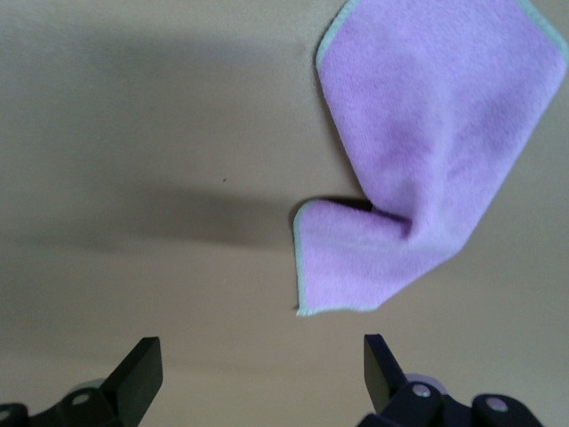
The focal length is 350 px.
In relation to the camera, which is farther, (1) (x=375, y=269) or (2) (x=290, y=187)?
(1) (x=375, y=269)

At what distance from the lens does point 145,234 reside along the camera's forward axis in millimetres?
238

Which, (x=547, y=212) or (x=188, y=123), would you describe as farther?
(x=547, y=212)

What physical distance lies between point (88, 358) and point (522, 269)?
1.167 feet

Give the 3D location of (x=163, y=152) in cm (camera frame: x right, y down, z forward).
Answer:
(-7.8, -3.9, 21.6)

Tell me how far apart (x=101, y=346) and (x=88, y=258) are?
8.2 centimetres

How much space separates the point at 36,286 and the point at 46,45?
16.7cm

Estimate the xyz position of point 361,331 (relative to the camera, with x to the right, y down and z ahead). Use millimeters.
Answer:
(62, 96, 283)

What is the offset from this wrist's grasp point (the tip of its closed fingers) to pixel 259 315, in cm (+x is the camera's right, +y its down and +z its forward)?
(-1.1, 1.9, 10.7)

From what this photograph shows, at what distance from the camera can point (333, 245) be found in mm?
244

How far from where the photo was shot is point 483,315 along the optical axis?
0.929 feet

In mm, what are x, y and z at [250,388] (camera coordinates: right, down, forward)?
(-32, 153, 303)

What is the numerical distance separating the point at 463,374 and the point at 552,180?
0.611ft

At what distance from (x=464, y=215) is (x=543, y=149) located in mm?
69

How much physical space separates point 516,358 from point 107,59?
0.393 m

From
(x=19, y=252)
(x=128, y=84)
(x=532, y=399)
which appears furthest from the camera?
(x=532, y=399)

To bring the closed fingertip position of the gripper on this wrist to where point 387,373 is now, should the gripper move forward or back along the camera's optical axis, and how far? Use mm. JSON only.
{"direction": "back", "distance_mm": 48}

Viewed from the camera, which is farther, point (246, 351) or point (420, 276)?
point (246, 351)

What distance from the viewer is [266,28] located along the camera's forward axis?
7.54 inches

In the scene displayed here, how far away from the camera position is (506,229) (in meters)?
0.251

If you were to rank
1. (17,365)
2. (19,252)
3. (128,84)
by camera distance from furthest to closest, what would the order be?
(17,365) > (19,252) > (128,84)

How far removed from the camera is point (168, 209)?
0.231 meters

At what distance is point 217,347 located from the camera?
282 millimetres

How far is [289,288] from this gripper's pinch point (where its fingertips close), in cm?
9.9

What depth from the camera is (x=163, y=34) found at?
19.0cm

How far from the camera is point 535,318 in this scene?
0.287 meters

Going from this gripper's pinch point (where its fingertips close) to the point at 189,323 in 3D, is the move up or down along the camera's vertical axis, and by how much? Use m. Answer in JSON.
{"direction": "down", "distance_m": 0.026}
